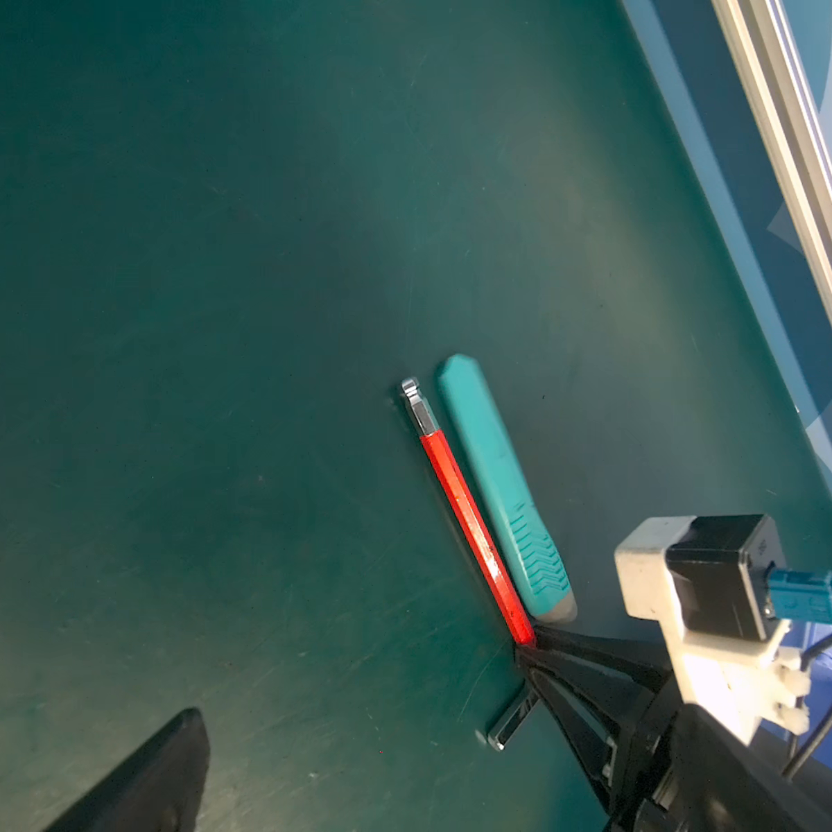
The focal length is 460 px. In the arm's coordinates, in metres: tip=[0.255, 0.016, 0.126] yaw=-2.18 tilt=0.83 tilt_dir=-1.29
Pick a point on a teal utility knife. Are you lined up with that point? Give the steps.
Teal utility knife: at (525, 544)
Going straight down, the gripper lands at: (272, 621)
Gap right in the picture ≈ 0.120 m
Gap up in the picture ≈ 0.025 m
Picture right, in the arm's axes = (cos(yaw), sin(yaw)) = (cos(-2.18), sin(-2.18)) = (-0.572, -0.820)
Picture up, in the arm's axes = (-sin(yaw), cos(yaw)) = (0.820, -0.572)
Move = gap right × picture right + gap up × picture up = 0.120 × (-0.572, -0.820) + 0.025 × (0.820, -0.572) = (-0.048, -0.113) m
Goal = tip + move = (0.255, 0.016) + (-0.048, -0.113) = (0.207, -0.097) m
Length of the move = √((-0.048)² + (-0.113)²) = 0.123 m
Lined up (within 0.02 m)? 0.123 ≥ 0.02, so no
